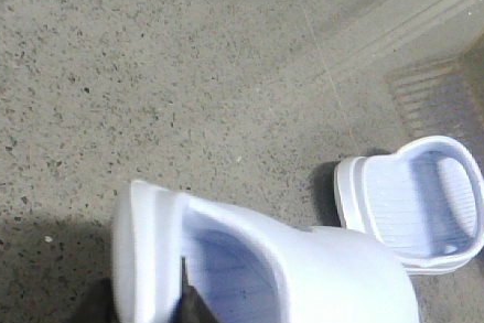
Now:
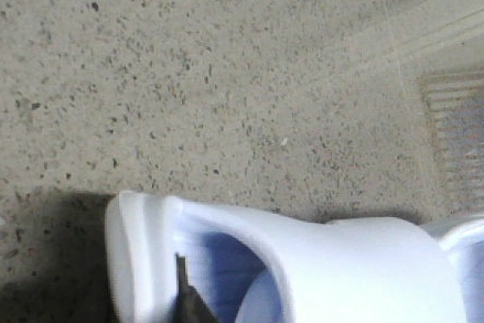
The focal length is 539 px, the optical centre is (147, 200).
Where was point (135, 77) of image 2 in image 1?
[120, 132]
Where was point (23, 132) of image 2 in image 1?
[54, 181]
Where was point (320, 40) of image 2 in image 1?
[258, 76]
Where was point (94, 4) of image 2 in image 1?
[85, 89]
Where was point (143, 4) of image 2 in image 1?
[119, 81]
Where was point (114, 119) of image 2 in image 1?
[110, 163]
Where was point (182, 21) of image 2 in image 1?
[148, 86]
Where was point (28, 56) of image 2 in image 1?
[49, 132]
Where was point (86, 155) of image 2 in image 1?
[95, 190]
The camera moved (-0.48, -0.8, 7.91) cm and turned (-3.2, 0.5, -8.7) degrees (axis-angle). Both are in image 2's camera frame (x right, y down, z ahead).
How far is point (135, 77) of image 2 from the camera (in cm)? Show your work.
Match in image 1: (120, 132)
Lens distortion: small
Without the rotation = (120, 132) rotated by (3.2, -0.5, 8.7) degrees = (128, 98)
Disparity in y = 98 - 77 = 21 px
Pixels from centre = 98 - 200 = -102 px
Depth = (focal length * move down - pixels from centre * move ahead) / disparity = (539 * (-0.8) - (-102) * 7.91) / 21 = (-431.2 - (-806.82)) / 21 = 375.62 / 21 = 17.9 cm
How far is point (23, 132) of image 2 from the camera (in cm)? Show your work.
Match in image 1: (54, 181)
Lens distortion: small
Without the rotation = (54, 181) rotated by (3.2, -0.5, 8.7) degrees = (55, 137)
Disparity in x = 55 - 23 = 32 px
Pixels from centre = 55 - 147 = -92 px
Depth = (focal length * move right - pixels from centre * move ahead) / disparity = (539 * (-0.48) - (-92) * 7.91) / 32 = (-258.72 - (-727.72)) / 32 = 469 / 32 = 14.7 cm
